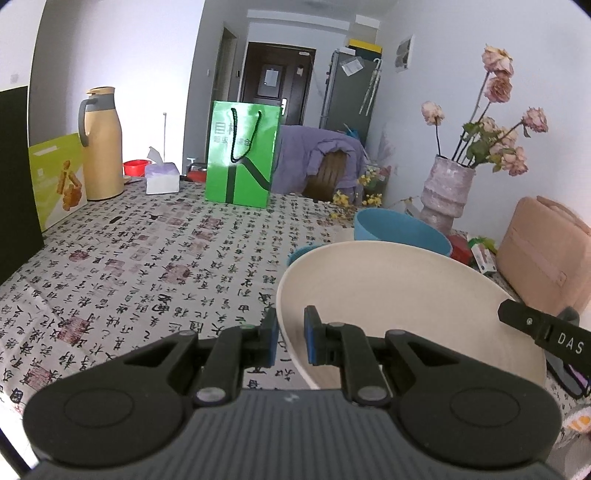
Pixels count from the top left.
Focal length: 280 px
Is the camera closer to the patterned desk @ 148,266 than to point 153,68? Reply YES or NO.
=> YES.
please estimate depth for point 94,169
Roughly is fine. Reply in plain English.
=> The distance from the camera to point 94,169 is 61 cm.
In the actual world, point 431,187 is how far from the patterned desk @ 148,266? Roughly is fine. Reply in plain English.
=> Straight-line distance, point 431,187 to the patterned desk @ 148,266: 75 cm.
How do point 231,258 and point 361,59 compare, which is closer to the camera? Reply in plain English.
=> Of point 361,59 and point 231,258, the one nearer the lens is point 231,258.
